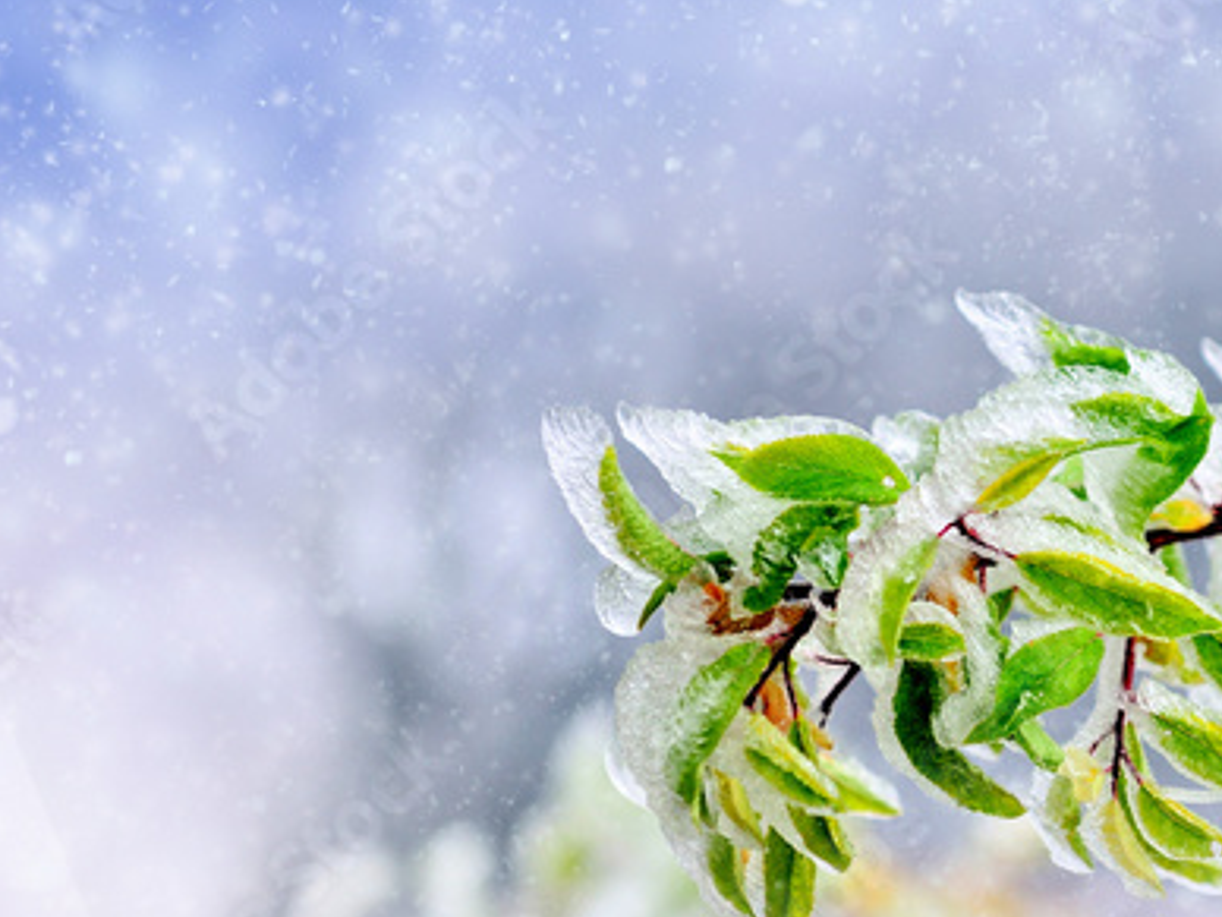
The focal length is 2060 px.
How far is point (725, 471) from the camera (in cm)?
28.2
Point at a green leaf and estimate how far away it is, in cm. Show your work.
Pixel: (1116, 590)
Edge pixels: (1018, 562), (1220, 622)
Size in the image = sqrt((1220 - 1018)^2 + (622 - 562)^2) = 211 px
Actual size ≈ 2.7 cm
Depth = focal length * actual size / size in the image = 2060 * 2.7 / 211 = 26.4 cm
